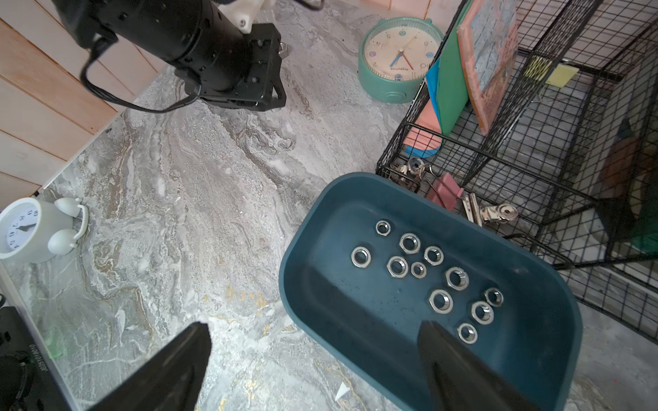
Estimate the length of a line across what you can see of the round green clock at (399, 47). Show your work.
Real size ≈ 13.0 cm
Edges: (374, 97), (414, 18)
Size in the image = √((414 - 374)² + (97 - 18)²) = 89 px
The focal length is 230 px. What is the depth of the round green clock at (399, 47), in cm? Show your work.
Distance = focal length · real size / size in the image = 230 · 13.0 / 89 = 33.6 cm
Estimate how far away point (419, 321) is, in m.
0.259
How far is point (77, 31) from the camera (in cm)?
13.9
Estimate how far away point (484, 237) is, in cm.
22.5
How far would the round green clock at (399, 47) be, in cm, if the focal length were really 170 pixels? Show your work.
Distance = focal length · real size / size in the image = 170 · 13.0 / 89 = 24.8 cm
